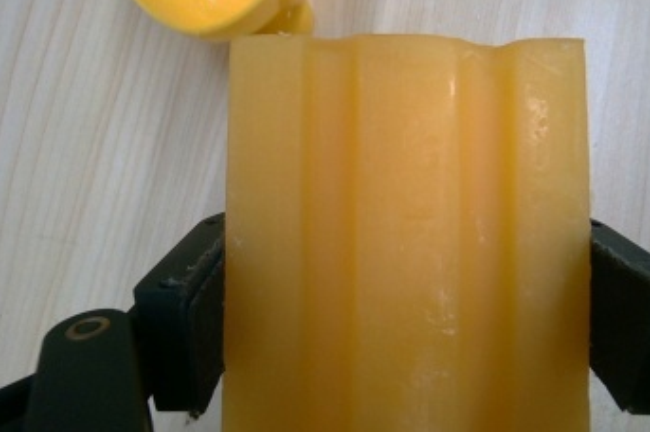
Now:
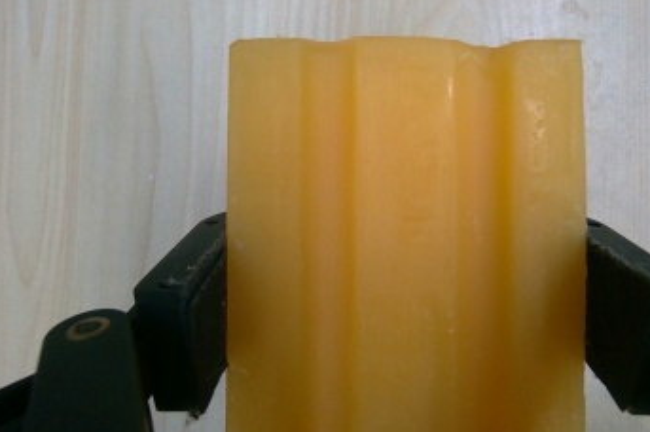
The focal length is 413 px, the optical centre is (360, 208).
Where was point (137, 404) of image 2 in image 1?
on the gripper
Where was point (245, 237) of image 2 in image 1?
moved
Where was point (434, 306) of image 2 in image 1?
moved
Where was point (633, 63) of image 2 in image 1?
out of view
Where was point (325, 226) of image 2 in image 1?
moved
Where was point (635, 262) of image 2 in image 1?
on the gripper
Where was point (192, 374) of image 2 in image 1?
on the gripper
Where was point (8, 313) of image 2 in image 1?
out of view
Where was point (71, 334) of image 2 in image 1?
on the gripper
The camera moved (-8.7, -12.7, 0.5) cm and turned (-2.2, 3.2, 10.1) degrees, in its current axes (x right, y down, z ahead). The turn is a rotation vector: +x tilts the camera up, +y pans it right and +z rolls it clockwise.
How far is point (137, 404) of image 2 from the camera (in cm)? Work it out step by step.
In image 1: it moves with the camera, so can't triangulate
Depth ~ 5.0 cm
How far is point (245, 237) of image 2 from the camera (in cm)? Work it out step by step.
In image 1: it moved, so can't triangulate
Depth ~ 7.6 cm
